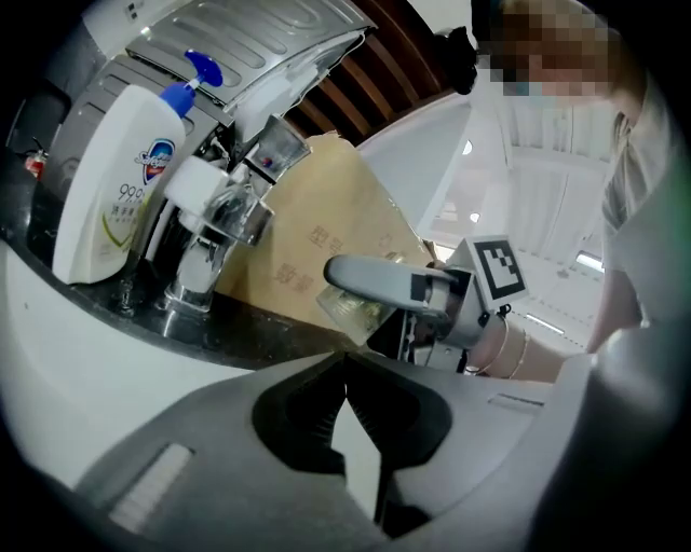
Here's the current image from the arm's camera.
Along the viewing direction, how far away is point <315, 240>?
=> 23.9 cm
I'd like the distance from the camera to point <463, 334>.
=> 10.8 cm
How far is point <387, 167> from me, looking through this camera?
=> 115.7 cm
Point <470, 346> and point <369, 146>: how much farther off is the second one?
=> 149.7 cm
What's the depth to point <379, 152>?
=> 136.8 cm
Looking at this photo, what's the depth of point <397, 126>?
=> 140.3 cm
